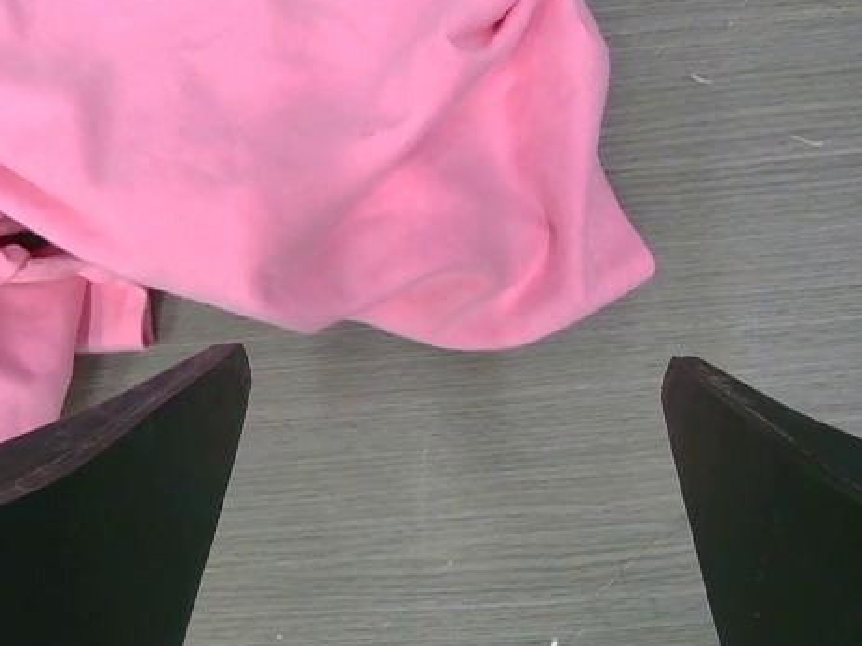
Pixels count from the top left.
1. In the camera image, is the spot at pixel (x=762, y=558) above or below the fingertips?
Below.
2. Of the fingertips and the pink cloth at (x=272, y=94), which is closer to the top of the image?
The pink cloth at (x=272, y=94).
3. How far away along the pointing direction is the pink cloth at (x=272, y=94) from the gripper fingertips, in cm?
Around 11.8 centimeters.
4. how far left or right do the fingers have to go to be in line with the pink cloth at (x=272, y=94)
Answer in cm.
Left 6.0 centimeters.
